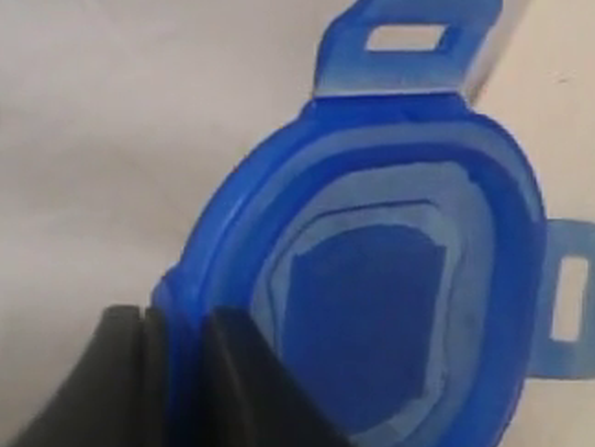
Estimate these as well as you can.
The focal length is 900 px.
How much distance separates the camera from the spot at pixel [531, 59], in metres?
0.535 meters
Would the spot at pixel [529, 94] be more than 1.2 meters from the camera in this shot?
no
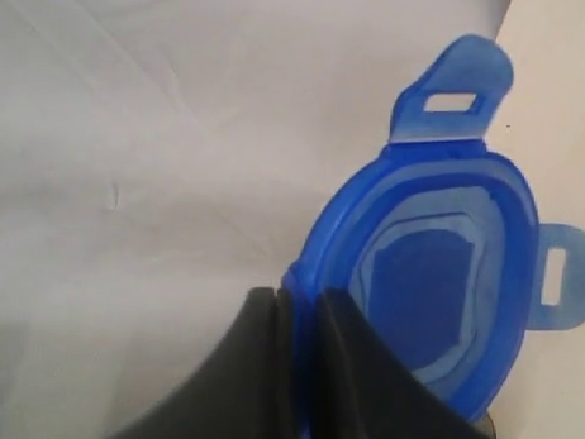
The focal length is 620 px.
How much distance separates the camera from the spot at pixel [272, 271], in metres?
0.502 meters
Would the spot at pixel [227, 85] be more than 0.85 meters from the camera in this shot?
no
